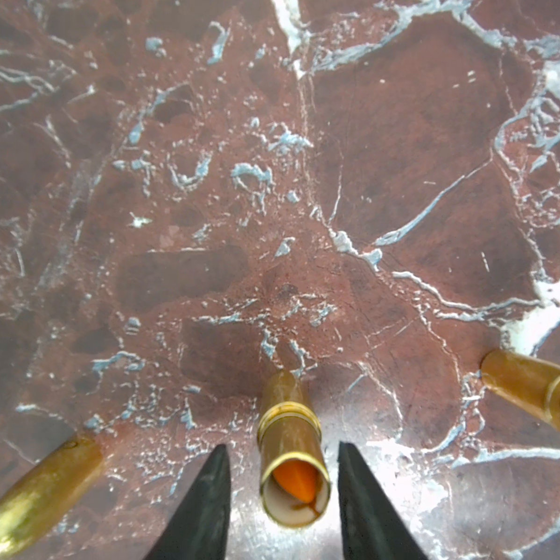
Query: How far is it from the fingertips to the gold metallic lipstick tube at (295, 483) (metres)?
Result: 0.022
